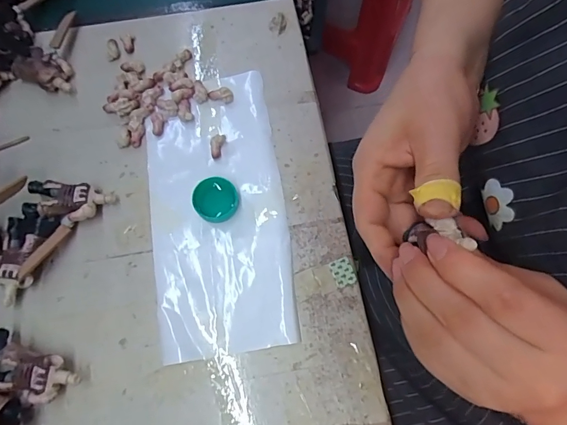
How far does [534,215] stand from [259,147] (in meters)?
0.19

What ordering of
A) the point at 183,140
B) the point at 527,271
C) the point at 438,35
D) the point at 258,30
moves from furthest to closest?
the point at 258,30 > the point at 183,140 > the point at 438,35 > the point at 527,271

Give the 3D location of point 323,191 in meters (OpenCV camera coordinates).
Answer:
(0.030, -0.016, 0.291)

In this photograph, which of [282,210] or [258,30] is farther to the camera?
[258,30]

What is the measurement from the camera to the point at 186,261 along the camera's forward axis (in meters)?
0.28

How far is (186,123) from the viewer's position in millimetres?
303

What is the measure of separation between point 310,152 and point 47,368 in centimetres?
22.7

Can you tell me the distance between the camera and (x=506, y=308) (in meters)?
0.17

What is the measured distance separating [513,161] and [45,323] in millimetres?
327

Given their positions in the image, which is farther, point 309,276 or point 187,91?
point 187,91

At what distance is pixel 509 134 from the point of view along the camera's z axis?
24.8cm

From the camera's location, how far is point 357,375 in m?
0.26

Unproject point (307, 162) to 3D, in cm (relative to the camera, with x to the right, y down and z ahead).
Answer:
(1.8, -3.8, 29.7)

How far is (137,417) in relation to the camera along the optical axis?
9.66 inches

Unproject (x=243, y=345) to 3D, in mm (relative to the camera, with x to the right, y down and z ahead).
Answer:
(-27, 89, 257)

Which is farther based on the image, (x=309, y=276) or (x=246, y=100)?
(x=246, y=100)

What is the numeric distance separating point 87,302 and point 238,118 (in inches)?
6.93

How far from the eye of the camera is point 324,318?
0.27 m

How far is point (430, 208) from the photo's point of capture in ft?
0.63

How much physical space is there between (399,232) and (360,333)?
7.5cm

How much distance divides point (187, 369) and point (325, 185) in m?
0.16

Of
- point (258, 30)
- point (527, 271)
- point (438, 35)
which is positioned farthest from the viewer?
point (258, 30)

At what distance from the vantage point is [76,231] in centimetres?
27.8
